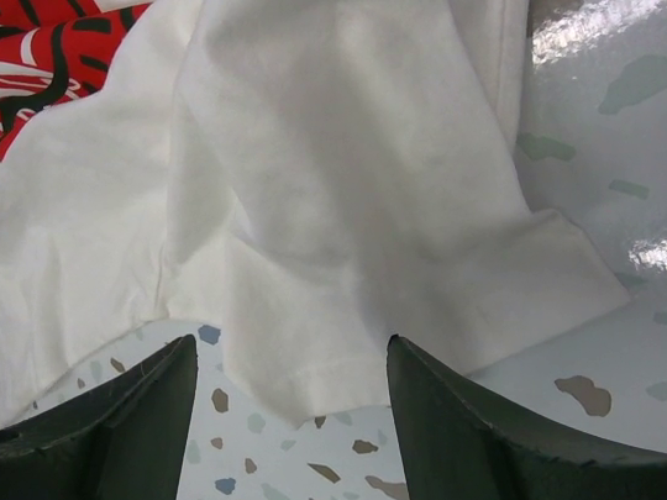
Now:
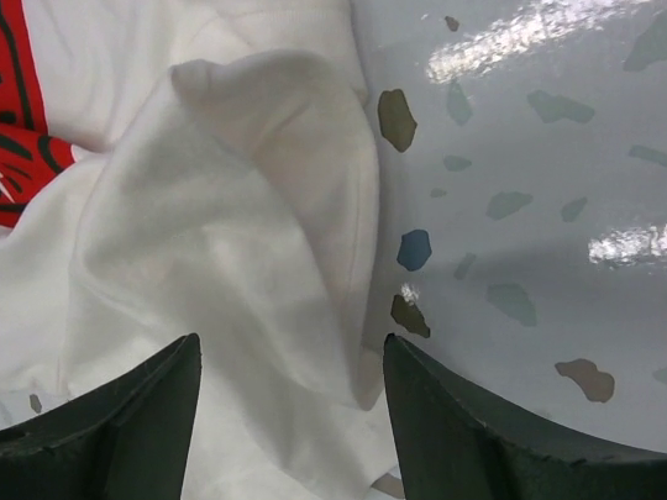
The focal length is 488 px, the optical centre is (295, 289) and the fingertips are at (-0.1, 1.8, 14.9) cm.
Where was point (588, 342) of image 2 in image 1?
[585, 360]
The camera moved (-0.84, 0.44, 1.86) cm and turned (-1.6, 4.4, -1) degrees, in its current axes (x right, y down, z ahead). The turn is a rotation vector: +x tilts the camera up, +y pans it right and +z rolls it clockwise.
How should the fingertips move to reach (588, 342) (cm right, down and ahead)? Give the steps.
In image 1: (585, 360)
Lens distortion: small
Corrected for the turn = (585, 360) rotated by (1.6, -4.4, 1) degrees = (534, 348)
Disparity in x = 534 - 588 = -54 px
Pixels from centre = 534 - 295 = 239 px
Depth = (focal length × move right - pixels from centre × move ahead) / disparity = (488 × (-0.84) - 239 × 1.86) / (-54) = (-409.92 - 444.54) / (-54) = -854.46 / (-54) = 15.8 cm
Right of the camera = (x - centre x) × depth / focal length = (588 - 295) × 15.8 / 488 = 9.5 cm
Down from the camera = (y - centre y) × depth / focal length = (342 - 289) × 15.8 / 488 = 1.7 cm
Offset = (right, down, depth) - fingertips = (9.5, 1.7, 15.8) - (-0.1, 1.8, 14.9) = (9.6, -0.1, 0.9) cm
Is that point where the fingertips would close? no
